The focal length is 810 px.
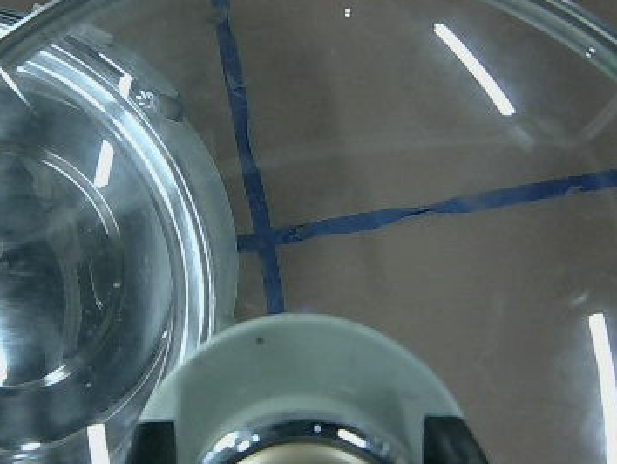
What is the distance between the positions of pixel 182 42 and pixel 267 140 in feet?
0.237

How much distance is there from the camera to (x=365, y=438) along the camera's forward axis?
0.147 metres

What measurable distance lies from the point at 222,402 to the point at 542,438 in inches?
14.33

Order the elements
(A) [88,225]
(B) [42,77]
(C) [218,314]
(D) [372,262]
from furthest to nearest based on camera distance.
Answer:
1. (D) [372,262]
2. (A) [88,225]
3. (C) [218,314]
4. (B) [42,77]

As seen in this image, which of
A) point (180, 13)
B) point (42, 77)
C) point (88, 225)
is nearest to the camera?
point (42, 77)

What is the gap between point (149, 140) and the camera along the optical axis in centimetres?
28.3

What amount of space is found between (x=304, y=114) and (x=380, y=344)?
296 millimetres

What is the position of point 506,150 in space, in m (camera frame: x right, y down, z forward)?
(0.110, -0.046, 0.461)

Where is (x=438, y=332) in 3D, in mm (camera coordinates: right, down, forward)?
(72, 56, 470)

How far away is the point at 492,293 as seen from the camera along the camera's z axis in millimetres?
470

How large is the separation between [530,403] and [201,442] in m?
0.361

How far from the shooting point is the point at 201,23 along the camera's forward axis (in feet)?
1.426

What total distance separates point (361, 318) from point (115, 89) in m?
0.238

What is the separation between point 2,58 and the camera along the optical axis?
205mm

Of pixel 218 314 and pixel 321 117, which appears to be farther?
pixel 321 117

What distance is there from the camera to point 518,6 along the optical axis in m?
0.203

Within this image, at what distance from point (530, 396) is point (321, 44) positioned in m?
0.230

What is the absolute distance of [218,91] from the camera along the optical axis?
1.462 feet

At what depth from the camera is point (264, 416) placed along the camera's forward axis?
151 mm

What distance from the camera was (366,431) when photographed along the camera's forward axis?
14.8 cm

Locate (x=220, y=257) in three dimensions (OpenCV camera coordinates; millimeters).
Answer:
(-36, 10, 332)

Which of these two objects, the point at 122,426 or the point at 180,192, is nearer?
the point at 180,192

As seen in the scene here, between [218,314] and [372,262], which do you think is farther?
[372,262]
